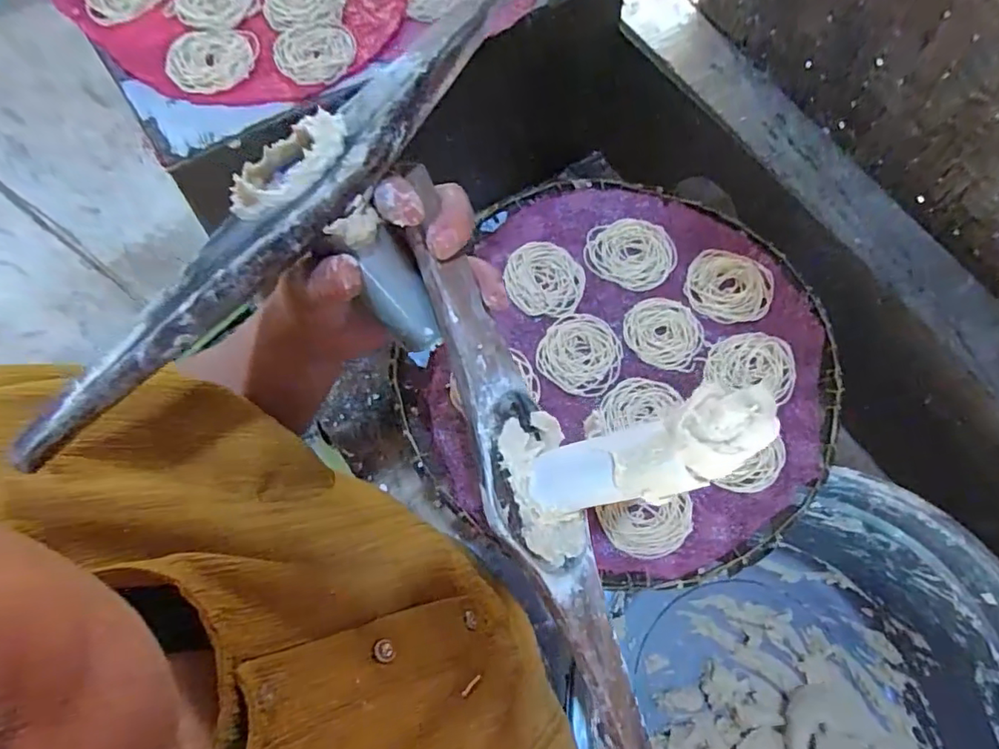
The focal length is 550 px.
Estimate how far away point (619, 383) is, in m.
0.48
